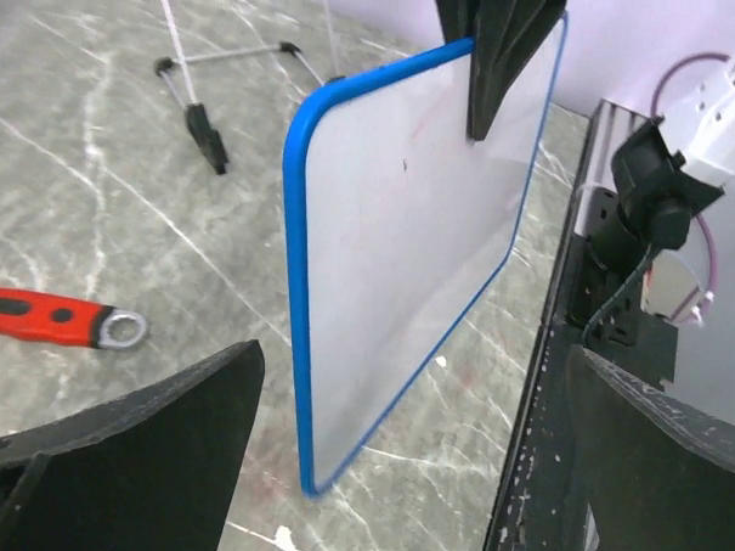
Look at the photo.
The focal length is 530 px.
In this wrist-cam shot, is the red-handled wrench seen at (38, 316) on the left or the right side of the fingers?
left
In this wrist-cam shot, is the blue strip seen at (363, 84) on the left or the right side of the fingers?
left
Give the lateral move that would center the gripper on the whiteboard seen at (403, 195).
0.4 inches to the left
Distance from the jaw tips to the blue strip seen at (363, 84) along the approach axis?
3.2 inches
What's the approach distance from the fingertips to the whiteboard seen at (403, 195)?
3.9 inches
